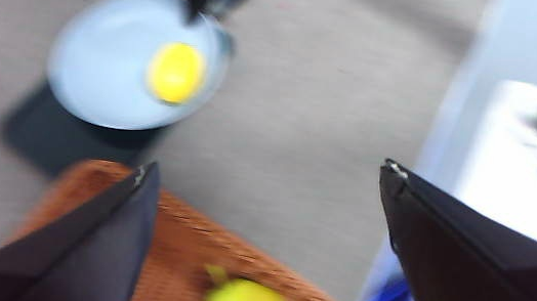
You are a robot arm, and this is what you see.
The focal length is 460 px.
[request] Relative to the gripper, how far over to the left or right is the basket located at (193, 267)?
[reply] Left by 77 millimetres.
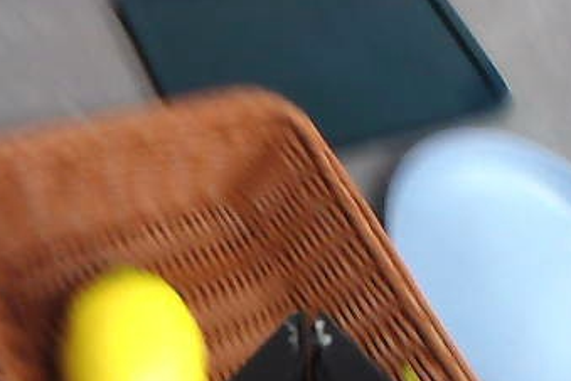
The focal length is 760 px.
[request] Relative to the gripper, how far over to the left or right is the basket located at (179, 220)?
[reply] Left by 69 millimetres.
